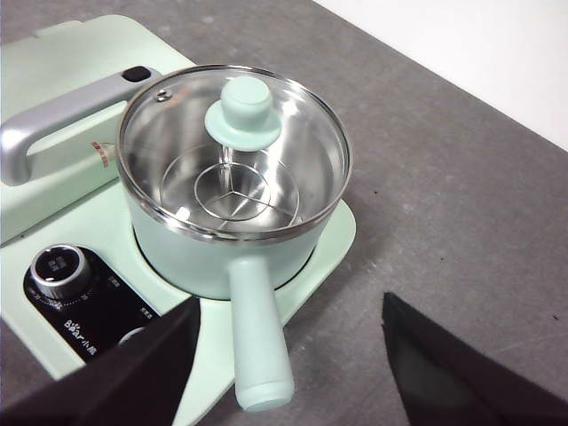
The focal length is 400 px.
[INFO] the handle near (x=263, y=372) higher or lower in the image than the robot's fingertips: lower
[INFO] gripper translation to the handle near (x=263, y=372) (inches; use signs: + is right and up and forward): -1, -3, +2
